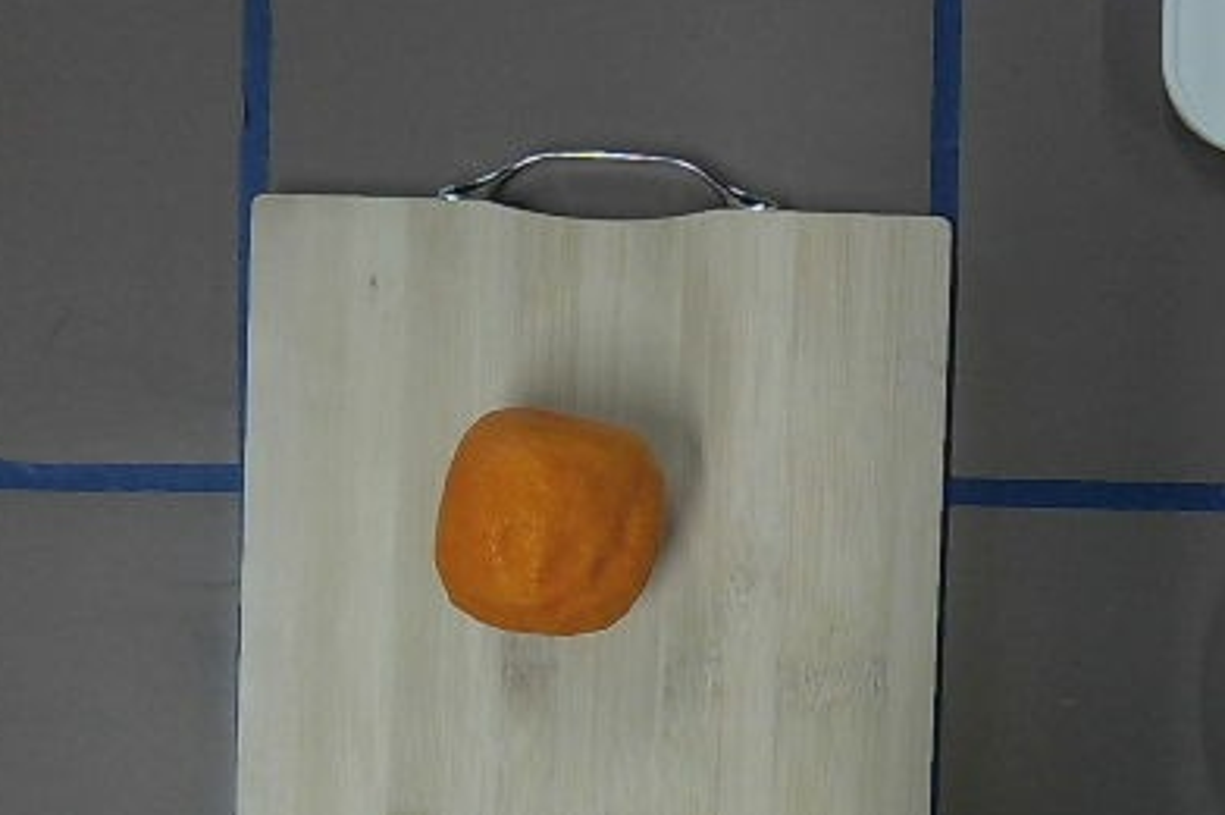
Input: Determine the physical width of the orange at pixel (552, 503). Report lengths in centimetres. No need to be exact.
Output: 7 cm
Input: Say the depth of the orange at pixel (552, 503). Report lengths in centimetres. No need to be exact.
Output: 44 cm
